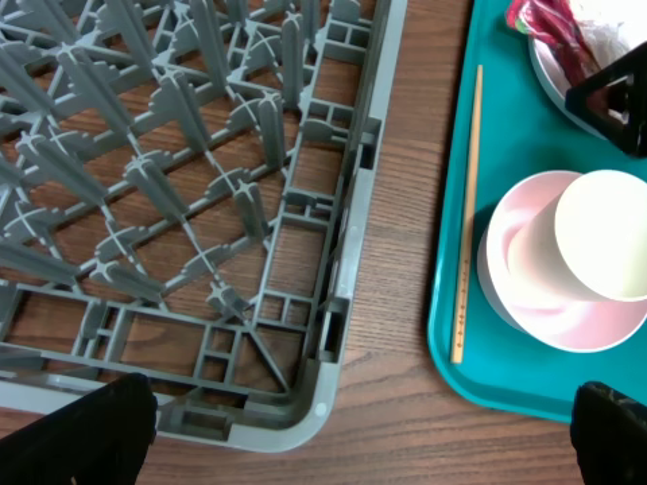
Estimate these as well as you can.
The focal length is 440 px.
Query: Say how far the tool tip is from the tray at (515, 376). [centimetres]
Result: 24.3 centimetres
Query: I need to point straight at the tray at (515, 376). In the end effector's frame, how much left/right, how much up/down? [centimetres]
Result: 10.6 centimetres to the right; 14.6 centimetres down
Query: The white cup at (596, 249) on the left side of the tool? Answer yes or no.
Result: No
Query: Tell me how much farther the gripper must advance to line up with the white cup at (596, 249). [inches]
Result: 5.7 inches
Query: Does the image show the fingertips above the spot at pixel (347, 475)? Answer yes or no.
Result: Yes
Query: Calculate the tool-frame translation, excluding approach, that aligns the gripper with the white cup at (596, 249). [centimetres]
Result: 12.8 centimetres to the right; 3.6 centimetres down
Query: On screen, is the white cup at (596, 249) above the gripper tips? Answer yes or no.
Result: Yes
